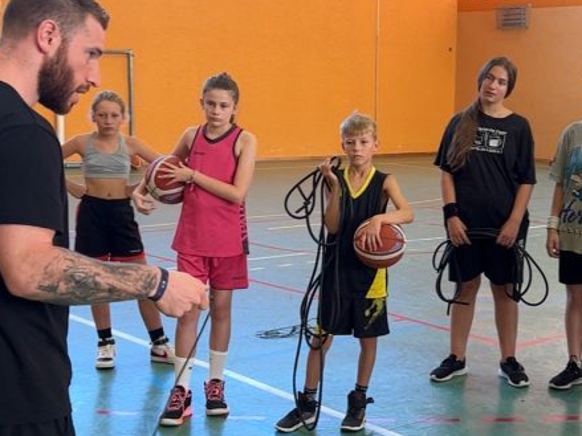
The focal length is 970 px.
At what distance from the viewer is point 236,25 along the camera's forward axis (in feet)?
63.8

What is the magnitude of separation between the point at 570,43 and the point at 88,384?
1678 cm

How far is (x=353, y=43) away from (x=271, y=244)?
11.3 meters

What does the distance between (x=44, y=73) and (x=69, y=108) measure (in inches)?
3.7

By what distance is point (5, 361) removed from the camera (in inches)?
85.9

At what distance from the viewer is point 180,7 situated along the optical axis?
18725 mm

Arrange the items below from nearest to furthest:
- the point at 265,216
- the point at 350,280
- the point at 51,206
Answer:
the point at 51,206 → the point at 350,280 → the point at 265,216

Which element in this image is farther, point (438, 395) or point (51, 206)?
point (438, 395)

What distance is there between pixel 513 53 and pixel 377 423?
17.9 meters

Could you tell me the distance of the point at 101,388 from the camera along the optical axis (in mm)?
5527

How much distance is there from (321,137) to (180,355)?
52.9 feet

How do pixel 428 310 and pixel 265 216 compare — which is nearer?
pixel 428 310

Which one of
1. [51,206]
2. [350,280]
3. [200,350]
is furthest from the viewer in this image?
[200,350]

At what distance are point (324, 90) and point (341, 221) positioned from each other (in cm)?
1632

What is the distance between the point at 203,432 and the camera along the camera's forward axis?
478 cm

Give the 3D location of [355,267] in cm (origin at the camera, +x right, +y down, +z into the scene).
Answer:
(31, 23, 461)

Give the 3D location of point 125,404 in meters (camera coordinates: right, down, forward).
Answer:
(-0.86, 0.98, 5.23)

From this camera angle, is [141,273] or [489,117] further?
[489,117]

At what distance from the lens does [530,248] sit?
10100 millimetres

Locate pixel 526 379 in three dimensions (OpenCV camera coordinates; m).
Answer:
(1.36, 0.93, 5.45)

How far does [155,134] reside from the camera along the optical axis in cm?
1870

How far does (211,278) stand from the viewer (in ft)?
16.4

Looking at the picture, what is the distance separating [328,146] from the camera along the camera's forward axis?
21.2m
